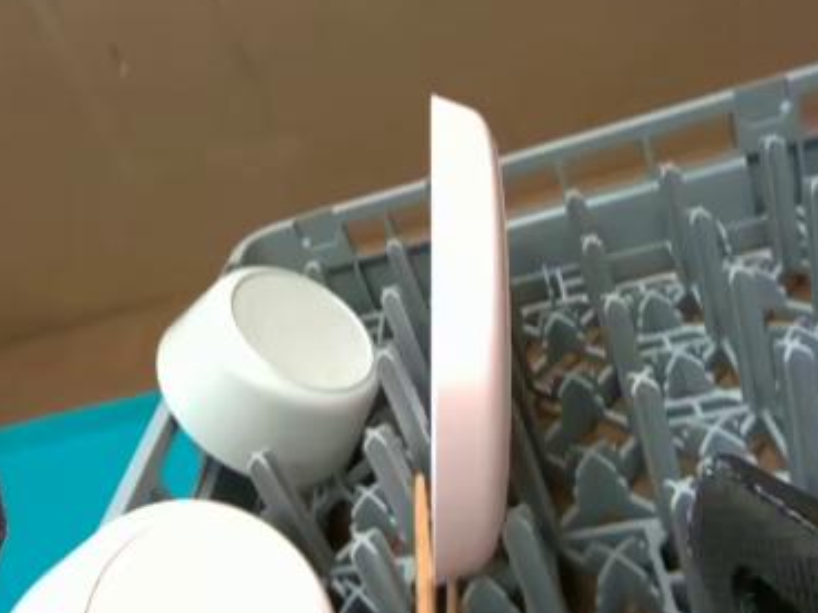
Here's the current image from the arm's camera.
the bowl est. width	0.11m
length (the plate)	0.15m
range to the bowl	0.33m
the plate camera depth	0.20m
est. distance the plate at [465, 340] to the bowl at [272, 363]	0.15m
